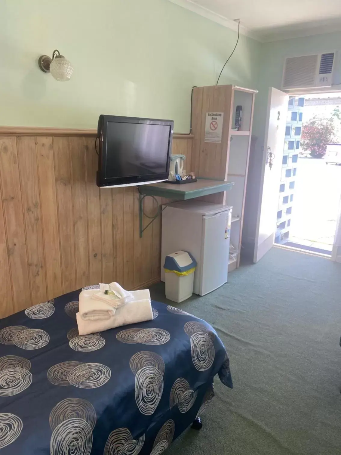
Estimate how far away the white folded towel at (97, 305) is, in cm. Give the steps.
Edge pixels: (78, 309), (115, 309)
Physical span ≈ 17.3 cm
Apparent span = 115 - 78 = 37 px
Focal length ≈ 340 px
Distance = focal length · physical span / apparent span = 340 · 17.3 / 37 = 159.0 cm
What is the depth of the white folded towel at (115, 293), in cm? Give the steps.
Edge pixels: (99, 284), (132, 299)
Physical span ≈ 18.2 cm
Apparent span = √((132 - 99)² + (299 - 284)²) = 36 px
Distance = focal length · physical span / apparent span = 340 · 18.2 / 36 = 171.9 cm
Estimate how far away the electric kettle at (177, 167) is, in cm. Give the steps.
Edge pixels: (177, 154), (174, 181)
Physical span ≈ 23.3 cm
Apparent span = √((177 - 174)² + (181 - 154)²) = 27 px
Distance = focal length · physical span / apparent span = 340 · 23.3 / 27 = 293.4 cm
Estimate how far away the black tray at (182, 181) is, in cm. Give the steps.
Edge pixels: (164, 182), (196, 178)
Physical span ≈ 27.9 cm
Apparent span = √((196 - 164)² + (182 - 178)²) = 32 px
Distance = focal length · physical span / apparent span = 340 · 27.9 / 32 = 296.4 cm
